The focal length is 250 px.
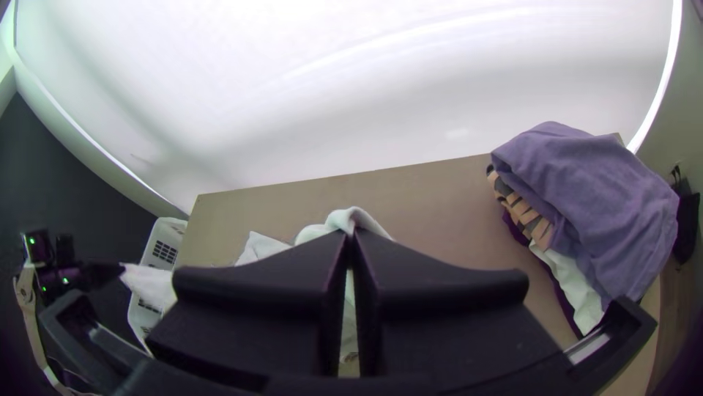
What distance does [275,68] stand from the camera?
40.5 centimetres

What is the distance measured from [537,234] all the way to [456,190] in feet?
0.57

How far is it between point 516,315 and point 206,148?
0.73 meters

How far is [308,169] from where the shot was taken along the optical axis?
2.102 feet

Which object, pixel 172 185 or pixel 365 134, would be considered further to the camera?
pixel 172 185

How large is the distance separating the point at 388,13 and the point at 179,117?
543 mm

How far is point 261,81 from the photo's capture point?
1.407ft

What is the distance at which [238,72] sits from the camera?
16.19 inches

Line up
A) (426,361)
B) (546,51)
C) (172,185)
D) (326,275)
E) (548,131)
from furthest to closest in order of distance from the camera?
(172,185)
(546,51)
(548,131)
(326,275)
(426,361)

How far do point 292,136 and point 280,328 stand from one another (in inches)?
20.97

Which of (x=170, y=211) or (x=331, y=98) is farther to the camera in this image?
(x=170, y=211)

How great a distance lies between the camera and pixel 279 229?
1.732 feet

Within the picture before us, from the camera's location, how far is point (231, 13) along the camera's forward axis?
31.2cm

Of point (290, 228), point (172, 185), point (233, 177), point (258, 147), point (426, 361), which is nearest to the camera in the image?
point (426, 361)

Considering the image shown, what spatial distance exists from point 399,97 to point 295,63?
0.630 feet

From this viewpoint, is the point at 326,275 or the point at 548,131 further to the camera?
the point at 548,131

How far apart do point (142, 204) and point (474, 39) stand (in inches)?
70.88

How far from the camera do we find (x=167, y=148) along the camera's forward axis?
63.4cm

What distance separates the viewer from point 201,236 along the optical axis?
65.2cm

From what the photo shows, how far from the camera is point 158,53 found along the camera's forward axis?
361mm

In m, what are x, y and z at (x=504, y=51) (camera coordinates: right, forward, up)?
(0.248, 0.321, 0.189)

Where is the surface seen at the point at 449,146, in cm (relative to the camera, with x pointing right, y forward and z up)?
(20.7, 50.4, 4.6)

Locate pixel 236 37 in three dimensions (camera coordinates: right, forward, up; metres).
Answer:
(-0.195, 0.350, 0.220)
